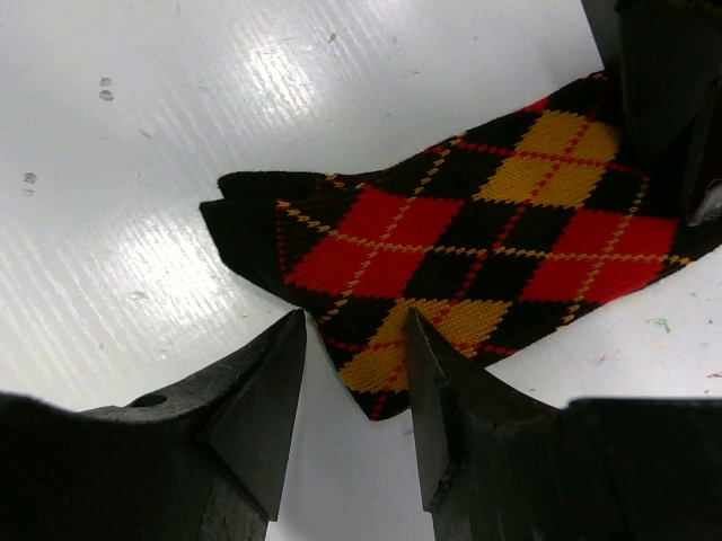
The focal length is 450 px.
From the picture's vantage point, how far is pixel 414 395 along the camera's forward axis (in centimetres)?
12.6

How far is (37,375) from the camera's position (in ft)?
0.491

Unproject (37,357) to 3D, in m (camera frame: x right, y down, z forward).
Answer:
(-0.114, 0.031, 0.150)

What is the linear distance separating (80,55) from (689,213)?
21.5cm

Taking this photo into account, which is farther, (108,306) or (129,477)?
(108,306)

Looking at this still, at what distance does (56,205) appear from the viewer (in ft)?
0.501

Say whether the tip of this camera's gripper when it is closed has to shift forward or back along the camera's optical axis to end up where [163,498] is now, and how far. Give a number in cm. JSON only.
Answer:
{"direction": "back", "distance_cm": 9.1}

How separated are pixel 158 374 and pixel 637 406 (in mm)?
155

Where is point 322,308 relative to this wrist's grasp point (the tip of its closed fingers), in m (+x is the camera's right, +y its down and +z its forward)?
(-0.011, -0.005, 0.001)

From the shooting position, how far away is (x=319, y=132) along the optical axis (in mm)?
164

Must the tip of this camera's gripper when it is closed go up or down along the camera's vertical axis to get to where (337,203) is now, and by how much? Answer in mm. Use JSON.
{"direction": "up", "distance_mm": 40}

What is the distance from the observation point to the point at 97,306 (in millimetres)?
153

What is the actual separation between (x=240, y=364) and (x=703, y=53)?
0.503ft

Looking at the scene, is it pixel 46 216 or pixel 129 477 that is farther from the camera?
pixel 46 216

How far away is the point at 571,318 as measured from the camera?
0.154 m

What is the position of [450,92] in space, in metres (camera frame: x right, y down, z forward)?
(0.031, -0.067, 0.170)

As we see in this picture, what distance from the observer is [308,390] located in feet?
0.519

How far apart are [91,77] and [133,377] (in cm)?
10.7

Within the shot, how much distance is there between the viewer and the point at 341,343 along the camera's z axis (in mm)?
151

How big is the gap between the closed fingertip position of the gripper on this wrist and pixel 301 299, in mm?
20

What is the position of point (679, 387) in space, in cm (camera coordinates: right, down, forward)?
(12.2, 4.7, 17.3)

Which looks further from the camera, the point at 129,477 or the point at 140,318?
the point at 140,318

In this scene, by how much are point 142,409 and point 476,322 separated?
0.108m

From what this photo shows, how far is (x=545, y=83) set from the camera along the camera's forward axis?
0.571 ft

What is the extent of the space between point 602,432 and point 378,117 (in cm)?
15.1
